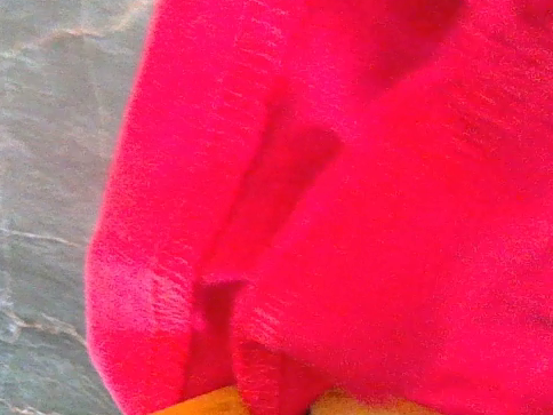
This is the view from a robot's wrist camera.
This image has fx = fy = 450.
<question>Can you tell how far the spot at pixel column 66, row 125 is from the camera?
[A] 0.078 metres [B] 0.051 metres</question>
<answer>A</answer>
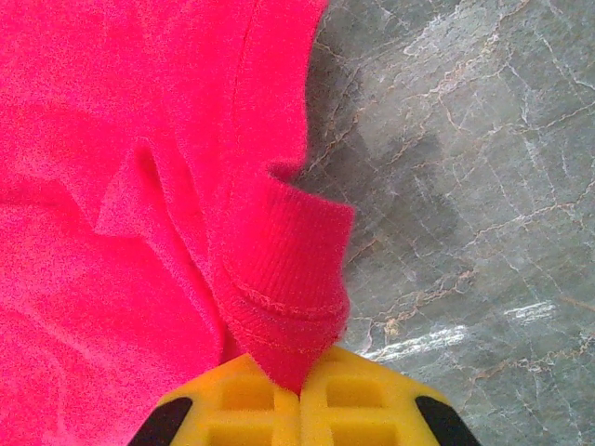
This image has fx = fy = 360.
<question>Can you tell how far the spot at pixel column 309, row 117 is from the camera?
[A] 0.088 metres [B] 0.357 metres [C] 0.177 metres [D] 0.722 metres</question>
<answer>C</answer>
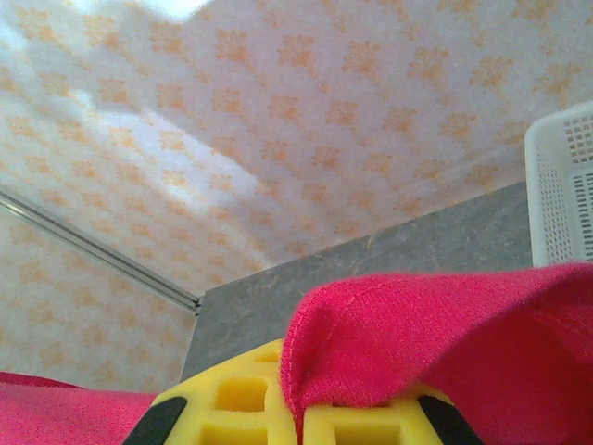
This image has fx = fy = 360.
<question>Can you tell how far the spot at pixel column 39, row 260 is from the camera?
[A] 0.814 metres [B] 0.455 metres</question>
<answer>A</answer>
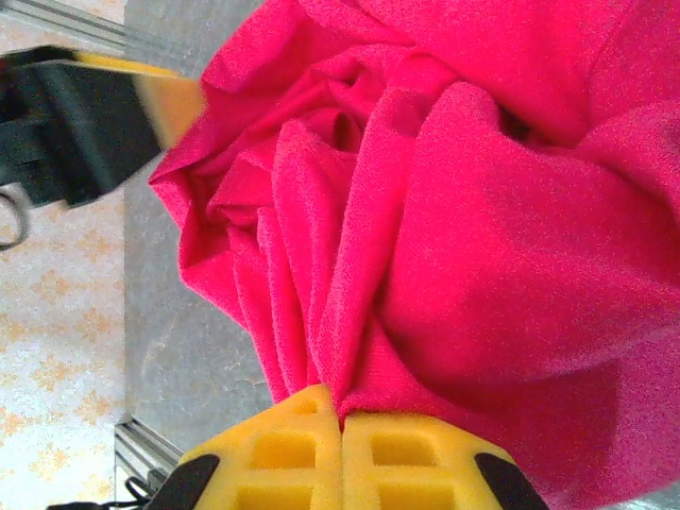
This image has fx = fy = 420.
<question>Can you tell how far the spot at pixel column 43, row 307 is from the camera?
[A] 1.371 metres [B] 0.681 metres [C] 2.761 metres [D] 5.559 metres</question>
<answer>B</answer>
